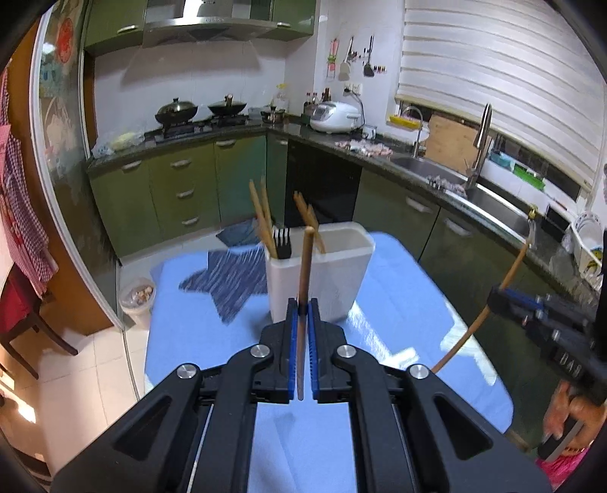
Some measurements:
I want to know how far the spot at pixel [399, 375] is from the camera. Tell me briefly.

7 cm, roughly.

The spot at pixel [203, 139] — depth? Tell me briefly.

The depth is 128 cm.

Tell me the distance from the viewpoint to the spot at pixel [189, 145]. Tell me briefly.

Roughly 125 cm from the viewpoint.

